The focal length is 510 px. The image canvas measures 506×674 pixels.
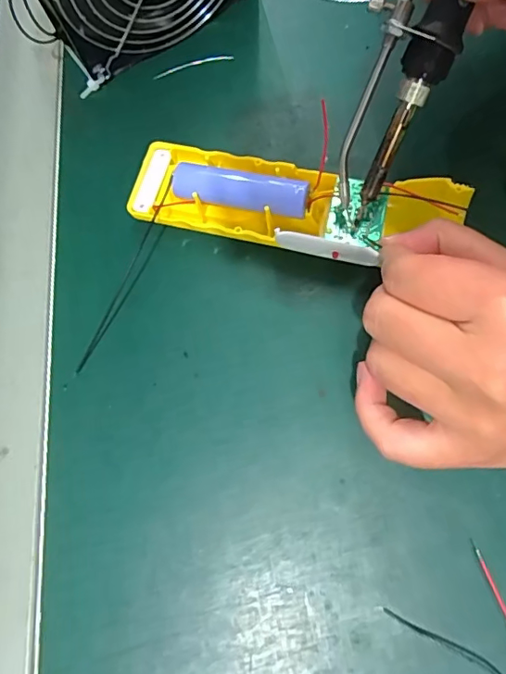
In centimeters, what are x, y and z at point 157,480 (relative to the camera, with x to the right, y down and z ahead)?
(-4.2, 5.6, 24.7)

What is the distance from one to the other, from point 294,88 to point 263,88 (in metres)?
0.02

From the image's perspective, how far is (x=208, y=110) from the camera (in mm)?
278

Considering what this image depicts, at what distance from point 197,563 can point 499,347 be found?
6.12 inches

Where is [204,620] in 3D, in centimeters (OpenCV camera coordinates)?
(-1.9, 10.7, 23.7)

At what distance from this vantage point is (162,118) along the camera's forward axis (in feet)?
0.92

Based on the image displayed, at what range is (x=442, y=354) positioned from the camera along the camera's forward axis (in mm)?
169

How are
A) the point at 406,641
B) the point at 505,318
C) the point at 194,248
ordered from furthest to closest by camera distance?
the point at 194,248 → the point at 406,641 → the point at 505,318

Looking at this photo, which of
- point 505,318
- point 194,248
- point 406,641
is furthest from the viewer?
point 194,248

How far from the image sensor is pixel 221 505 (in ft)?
0.80

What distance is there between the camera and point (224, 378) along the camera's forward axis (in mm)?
252

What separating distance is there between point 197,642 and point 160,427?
0.274 ft

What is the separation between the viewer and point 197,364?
253mm

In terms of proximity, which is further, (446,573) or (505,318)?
(446,573)

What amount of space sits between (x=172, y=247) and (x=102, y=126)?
0.09 m

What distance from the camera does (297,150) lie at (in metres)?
0.27

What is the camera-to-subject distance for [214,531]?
0.793 feet

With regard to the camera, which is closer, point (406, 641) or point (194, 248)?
point (406, 641)

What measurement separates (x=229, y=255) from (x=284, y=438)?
9.3cm

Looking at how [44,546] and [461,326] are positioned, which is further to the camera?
[44,546]

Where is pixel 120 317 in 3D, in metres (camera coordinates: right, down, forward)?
(-0.065, -0.016, 0.259)

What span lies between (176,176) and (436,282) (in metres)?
0.14

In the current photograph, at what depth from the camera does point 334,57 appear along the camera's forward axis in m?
0.28
